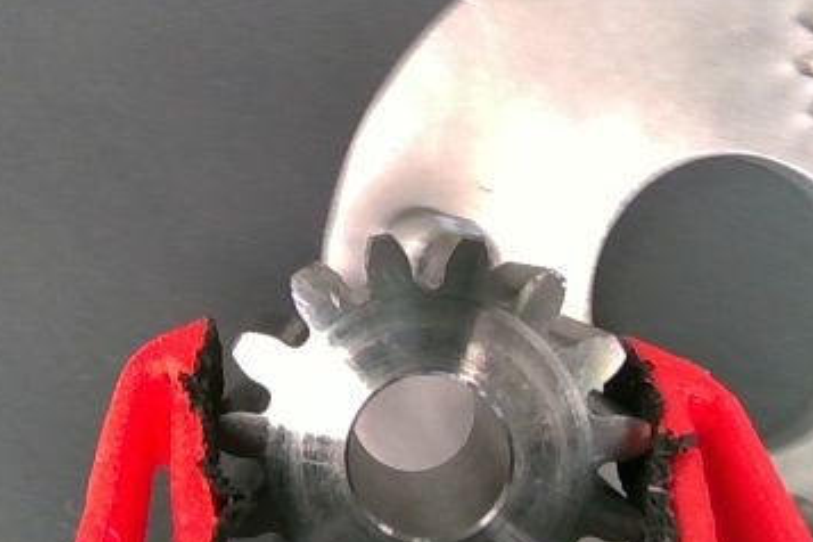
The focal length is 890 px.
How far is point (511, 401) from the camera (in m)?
0.082
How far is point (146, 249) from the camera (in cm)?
14.8
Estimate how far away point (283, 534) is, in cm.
8.2
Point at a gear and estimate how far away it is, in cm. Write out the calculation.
Position in the image: (431, 518)
Opposite edges: (234, 453), (603, 463)
Size in the image = sqrt((603 - 234)^2 + (463 - 453)^2) = 369 px
Real size: about 3.5 cm
Depth = focal length * real size / size in the image = 890 * 3.5 / 369 = 8.4 cm
